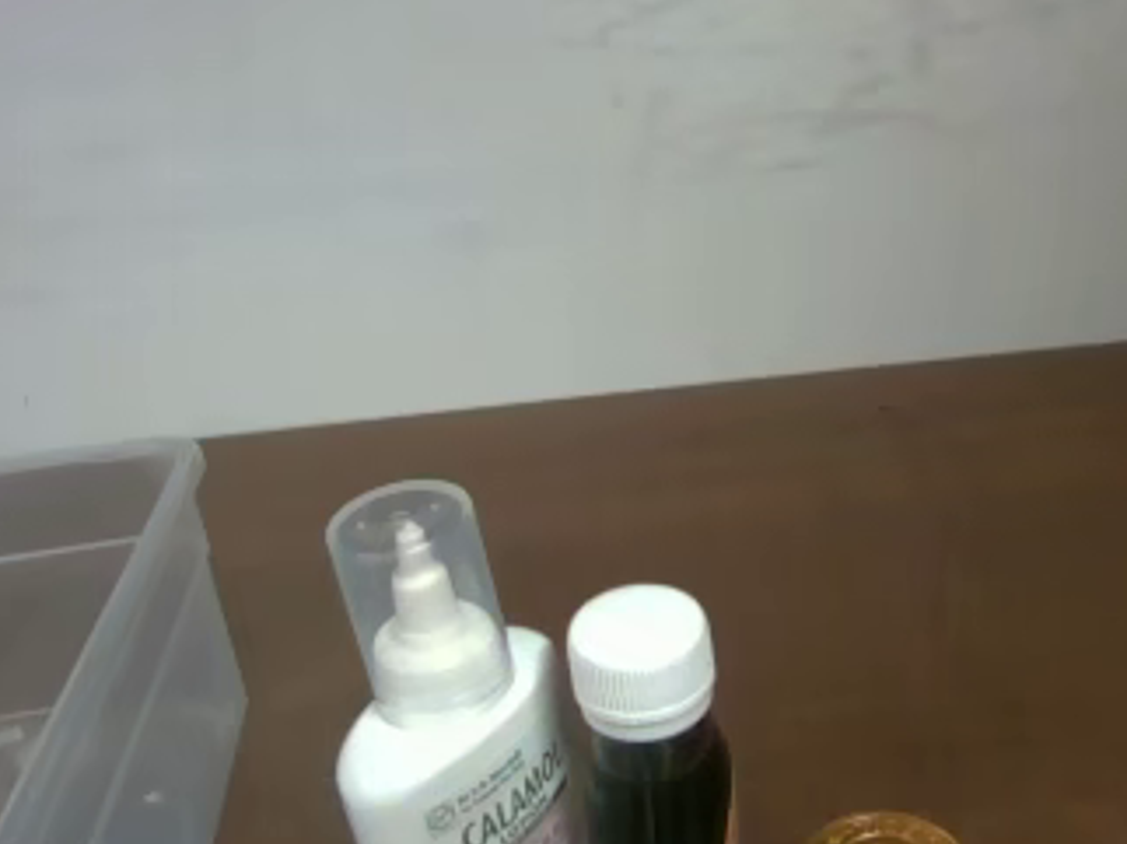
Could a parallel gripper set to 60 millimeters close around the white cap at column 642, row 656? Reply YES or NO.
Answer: YES.
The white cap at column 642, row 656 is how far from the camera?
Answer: Approx. 228 millimeters.
